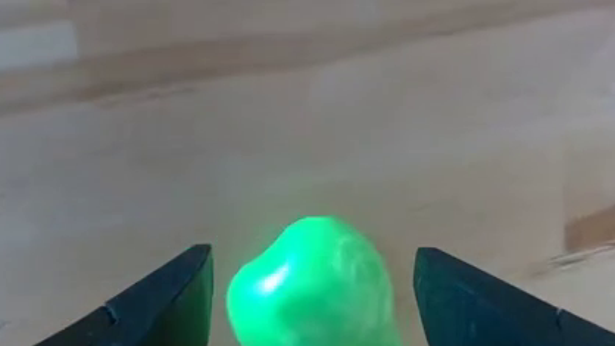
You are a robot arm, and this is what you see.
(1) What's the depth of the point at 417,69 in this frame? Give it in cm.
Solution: 14.3cm
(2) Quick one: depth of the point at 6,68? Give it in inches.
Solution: 4.3in
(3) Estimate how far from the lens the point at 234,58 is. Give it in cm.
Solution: 12.5cm
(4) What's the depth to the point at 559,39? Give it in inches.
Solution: 6.2in
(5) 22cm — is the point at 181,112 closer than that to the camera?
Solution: yes
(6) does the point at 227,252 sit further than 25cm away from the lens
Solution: no
